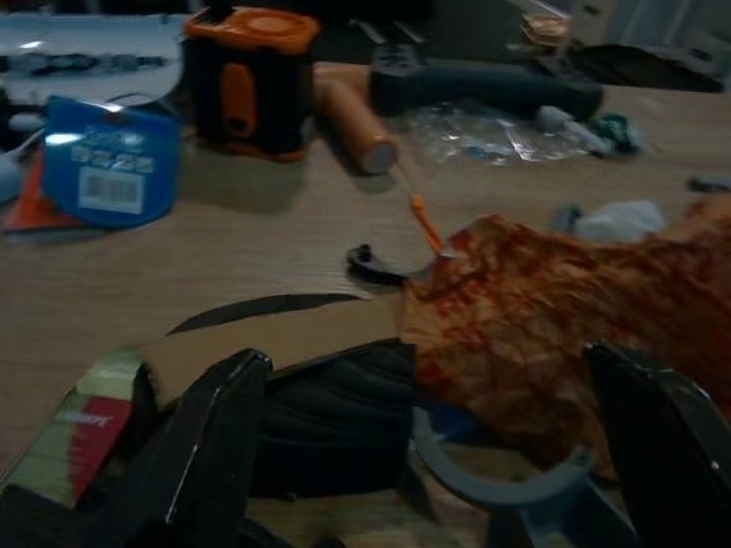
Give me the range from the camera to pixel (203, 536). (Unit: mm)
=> Approximately 70 mm.
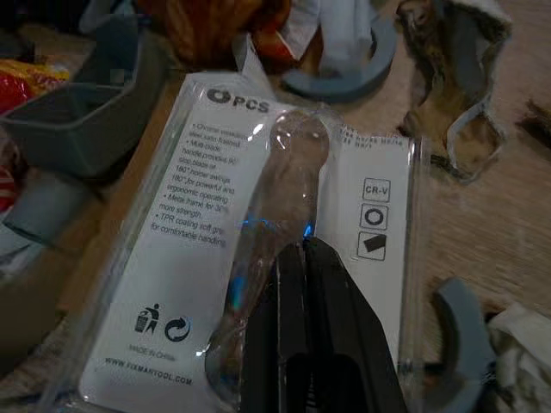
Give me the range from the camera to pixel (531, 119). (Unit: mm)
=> Approximately 164 mm.
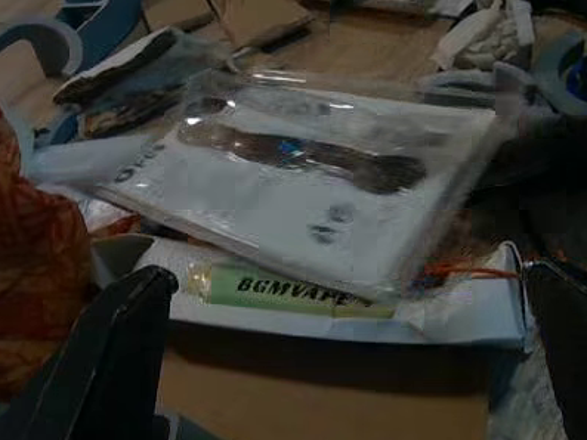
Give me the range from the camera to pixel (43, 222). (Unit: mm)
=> Approximately 215 mm.
